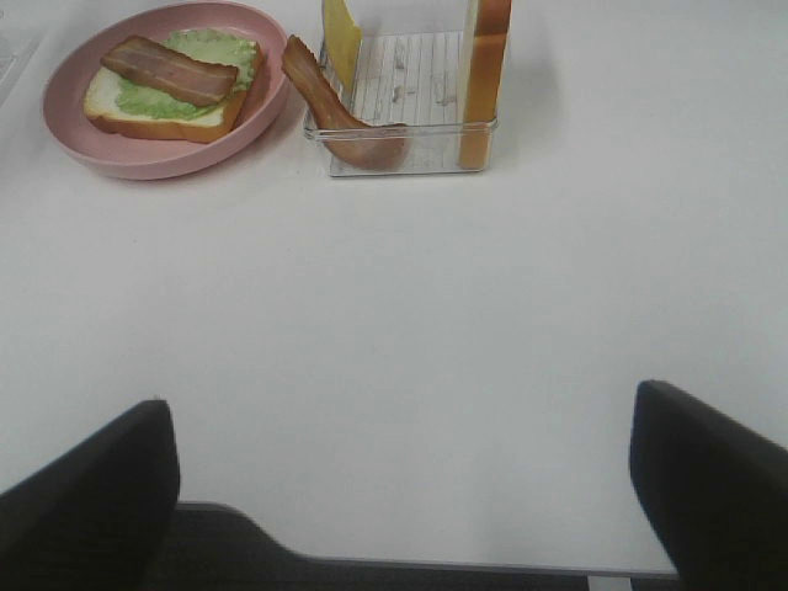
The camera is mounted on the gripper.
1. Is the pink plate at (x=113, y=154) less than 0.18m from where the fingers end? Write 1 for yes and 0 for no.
0
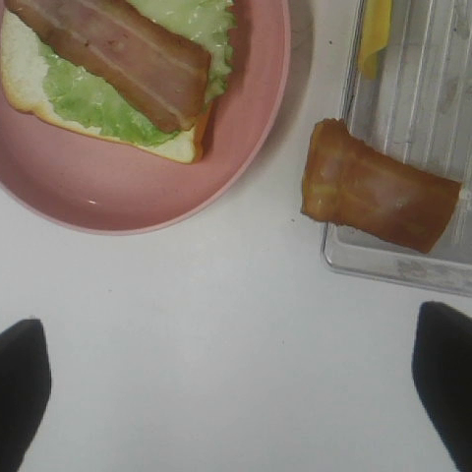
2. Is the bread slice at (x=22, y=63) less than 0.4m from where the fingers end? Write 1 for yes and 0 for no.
1
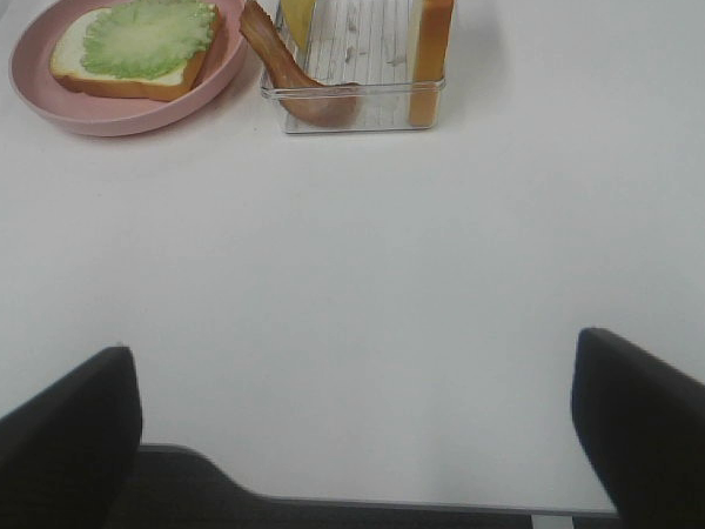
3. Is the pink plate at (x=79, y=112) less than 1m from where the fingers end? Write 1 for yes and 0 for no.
1
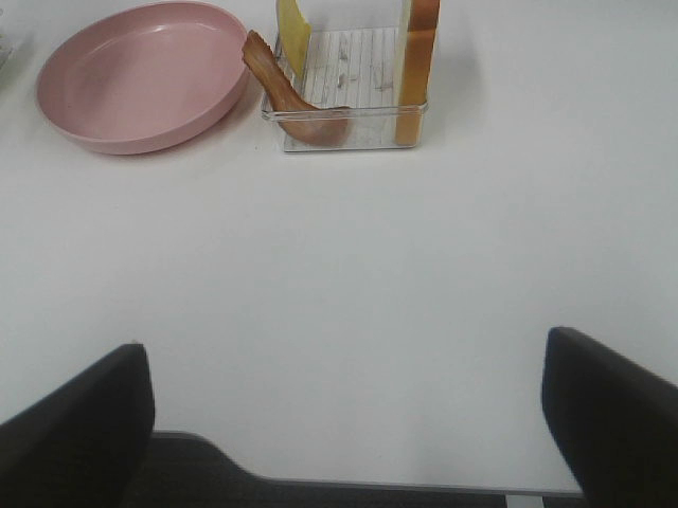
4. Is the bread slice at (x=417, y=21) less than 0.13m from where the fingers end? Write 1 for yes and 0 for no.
0
